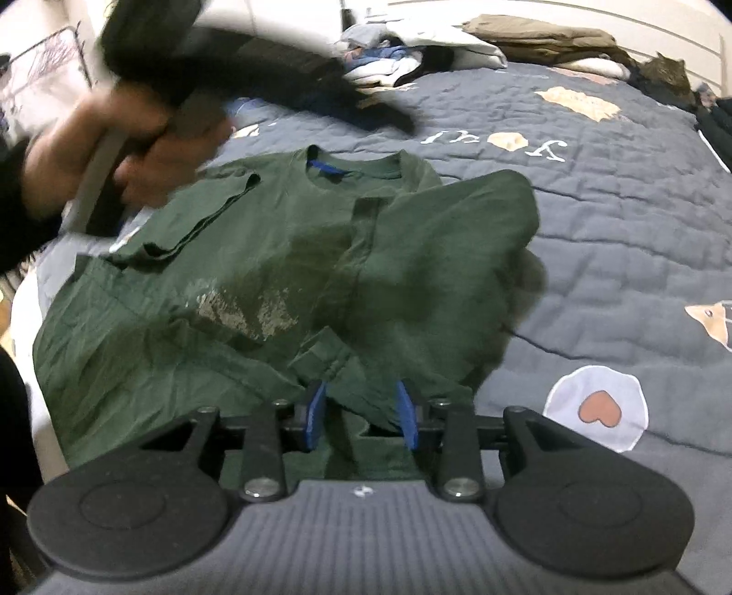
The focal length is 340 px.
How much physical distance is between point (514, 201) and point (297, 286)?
0.16m

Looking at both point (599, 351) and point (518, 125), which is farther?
point (518, 125)

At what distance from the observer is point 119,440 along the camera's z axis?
18.2cm

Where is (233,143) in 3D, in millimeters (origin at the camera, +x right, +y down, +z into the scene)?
(-266, -336, 606)

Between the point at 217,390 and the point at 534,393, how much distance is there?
18.7 cm

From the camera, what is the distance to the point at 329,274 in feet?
0.79

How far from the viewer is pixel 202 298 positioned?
0.27 meters

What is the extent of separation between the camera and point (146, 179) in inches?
5.67

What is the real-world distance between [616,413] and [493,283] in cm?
10.5

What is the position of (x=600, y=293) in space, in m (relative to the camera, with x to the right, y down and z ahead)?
(0.177, -0.011, 0.209)

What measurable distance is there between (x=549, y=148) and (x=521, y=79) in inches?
22.53

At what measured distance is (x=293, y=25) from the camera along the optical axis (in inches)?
66.62

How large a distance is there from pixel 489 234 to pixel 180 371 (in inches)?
8.50

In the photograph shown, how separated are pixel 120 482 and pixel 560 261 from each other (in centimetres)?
29.1

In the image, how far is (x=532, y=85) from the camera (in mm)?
656

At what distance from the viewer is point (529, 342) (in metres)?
0.20

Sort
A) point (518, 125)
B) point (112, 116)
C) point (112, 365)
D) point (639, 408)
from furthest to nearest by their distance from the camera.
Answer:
point (518, 125) > point (112, 365) > point (639, 408) > point (112, 116)

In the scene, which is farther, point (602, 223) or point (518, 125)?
point (518, 125)

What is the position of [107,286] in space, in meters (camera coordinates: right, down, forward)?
(-0.287, -0.024, 0.305)

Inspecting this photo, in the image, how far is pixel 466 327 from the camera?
172mm

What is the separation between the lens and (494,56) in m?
0.81

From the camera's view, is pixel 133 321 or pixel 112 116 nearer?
pixel 112 116

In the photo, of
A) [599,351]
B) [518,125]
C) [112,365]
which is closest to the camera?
[599,351]
